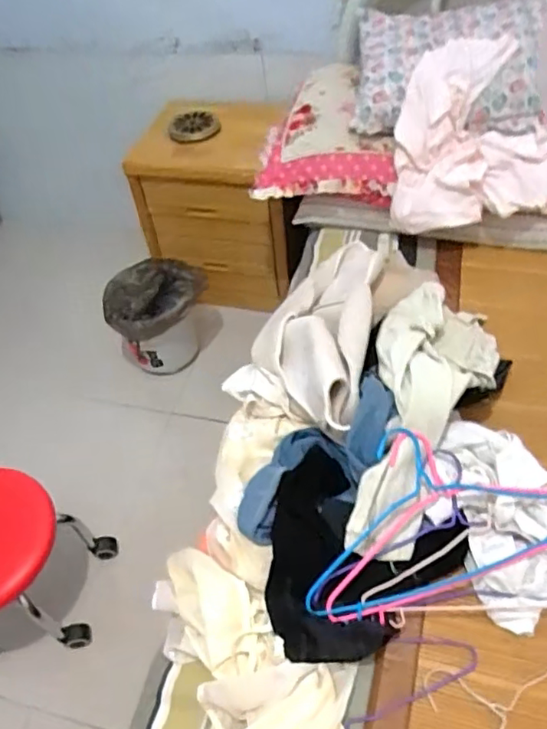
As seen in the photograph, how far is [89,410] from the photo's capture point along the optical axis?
1.910 m

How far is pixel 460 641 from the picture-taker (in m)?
0.802

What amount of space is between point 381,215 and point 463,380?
2.027ft

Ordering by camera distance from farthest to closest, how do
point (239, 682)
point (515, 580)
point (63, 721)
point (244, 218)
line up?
point (244, 218) → point (63, 721) → point (515, 580) → point (239, 682)

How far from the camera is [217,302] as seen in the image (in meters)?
1.999

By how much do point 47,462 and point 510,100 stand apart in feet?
5.362

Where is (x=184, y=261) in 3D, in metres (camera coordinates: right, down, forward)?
(-0.286, -0.319, 1.896)

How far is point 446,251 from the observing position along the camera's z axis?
140.3 cm

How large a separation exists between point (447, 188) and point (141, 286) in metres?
0.925

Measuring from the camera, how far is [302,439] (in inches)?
38.68

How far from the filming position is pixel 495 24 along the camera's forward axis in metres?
1.313

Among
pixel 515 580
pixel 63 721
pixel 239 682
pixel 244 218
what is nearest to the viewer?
pixel 239 682

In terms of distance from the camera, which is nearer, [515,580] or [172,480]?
[515,580]

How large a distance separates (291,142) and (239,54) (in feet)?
1.767

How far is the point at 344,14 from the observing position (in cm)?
151.0

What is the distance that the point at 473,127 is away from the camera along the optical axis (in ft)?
4.258

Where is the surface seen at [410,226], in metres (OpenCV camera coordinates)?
(0.310, -0.305, 1.365)

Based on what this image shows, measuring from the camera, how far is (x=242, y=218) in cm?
176.0

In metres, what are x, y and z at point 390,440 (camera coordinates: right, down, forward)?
(0.180, 0.121, 0.883)

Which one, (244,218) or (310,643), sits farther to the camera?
(244,218)

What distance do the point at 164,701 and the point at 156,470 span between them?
1061mm

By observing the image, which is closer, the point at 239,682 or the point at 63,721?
the point at 239,682

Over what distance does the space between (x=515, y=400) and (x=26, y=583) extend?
1.028 meters
